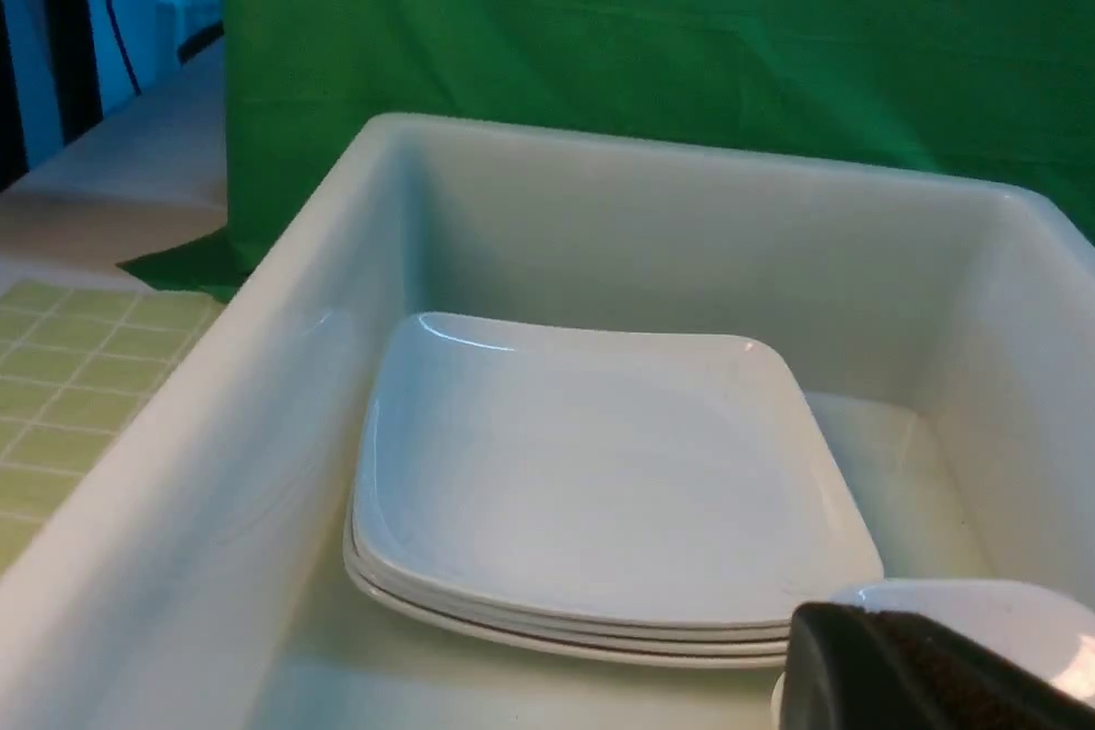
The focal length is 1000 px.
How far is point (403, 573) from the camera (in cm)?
40.7
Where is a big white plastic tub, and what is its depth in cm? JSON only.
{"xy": [175, 660], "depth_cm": 31.6}
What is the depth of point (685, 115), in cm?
61.4
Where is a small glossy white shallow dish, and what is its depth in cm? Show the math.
Pixel: (602, 484)
Edges: (361, 455), (850, 493)
Apparent size = sqrt((850 - 361)^2 + (493 - 455)^2) = 490 px
True size: about 23.6 cm
Depth = focal length * true size / apparent size = 1000 * 23.6 / 490 = 48.2 cm
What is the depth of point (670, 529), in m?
0.477
